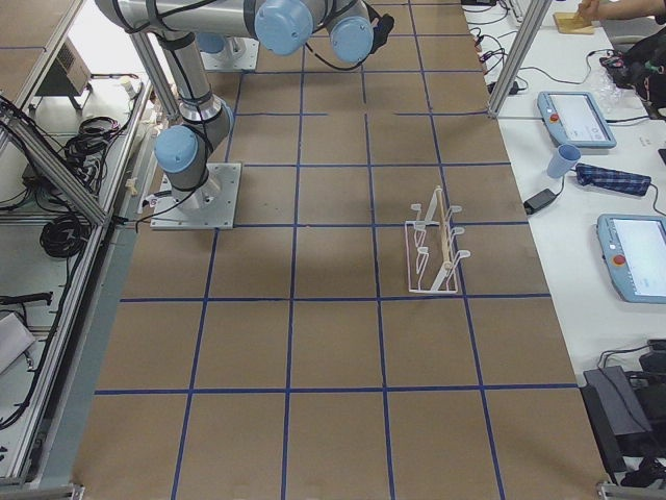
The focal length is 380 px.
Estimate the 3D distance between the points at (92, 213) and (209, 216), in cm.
109.0
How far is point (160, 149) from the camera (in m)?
1.02
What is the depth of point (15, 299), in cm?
175.6
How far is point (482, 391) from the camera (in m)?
0.94
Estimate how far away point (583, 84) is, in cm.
160.5
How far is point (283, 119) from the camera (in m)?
1.40
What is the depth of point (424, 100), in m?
1.45
